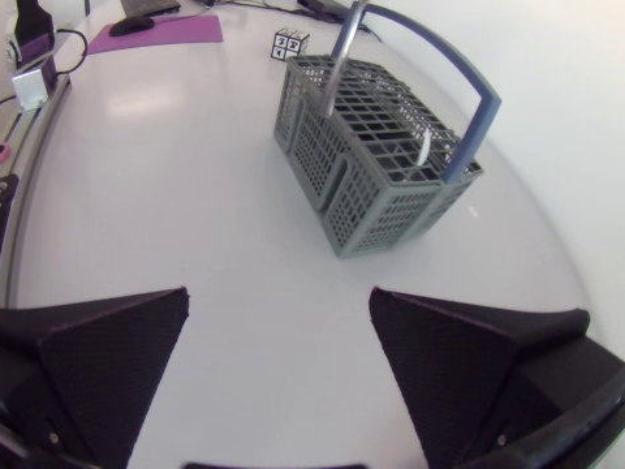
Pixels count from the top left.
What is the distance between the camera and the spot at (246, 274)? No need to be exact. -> 27 cm
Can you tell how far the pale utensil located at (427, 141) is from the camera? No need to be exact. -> 22 cm
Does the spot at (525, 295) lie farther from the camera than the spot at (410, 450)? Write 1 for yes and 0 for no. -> 1
